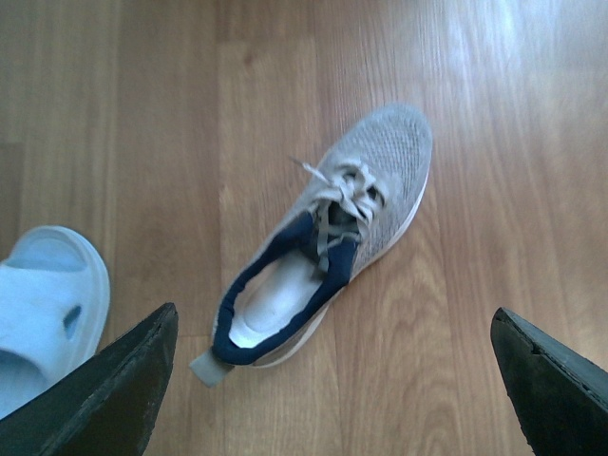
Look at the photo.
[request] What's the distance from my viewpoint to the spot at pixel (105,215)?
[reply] That's 36.8 cm.
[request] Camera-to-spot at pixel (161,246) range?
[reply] 36.2 cm or so.
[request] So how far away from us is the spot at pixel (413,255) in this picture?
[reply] 34.6 cm.
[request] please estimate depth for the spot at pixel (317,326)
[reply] Roughly 33.8 cm from the viewpoint.
